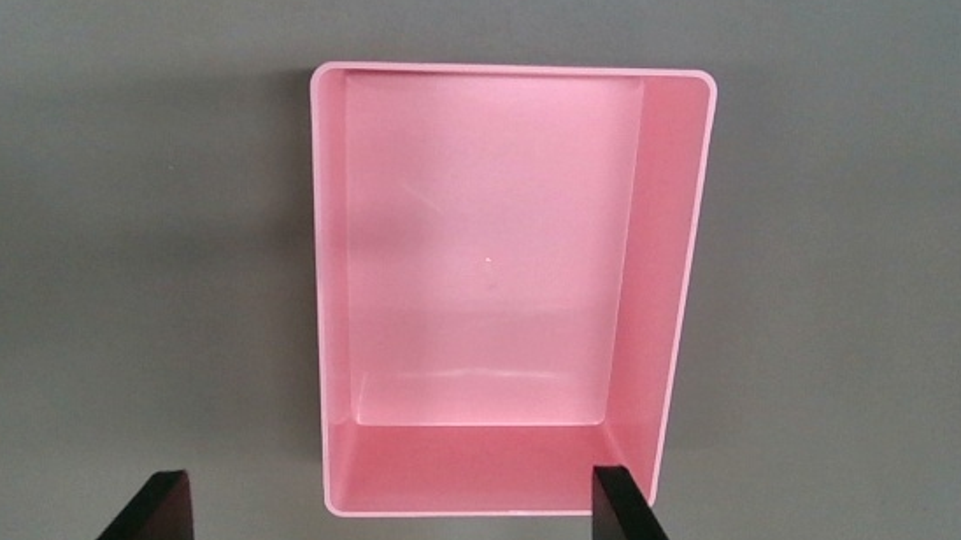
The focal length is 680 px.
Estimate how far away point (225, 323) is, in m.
0.54
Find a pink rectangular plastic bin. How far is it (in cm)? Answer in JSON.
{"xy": [504, 291], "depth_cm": 54.3}
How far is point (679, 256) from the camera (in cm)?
44.3
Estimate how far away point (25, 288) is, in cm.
52.9
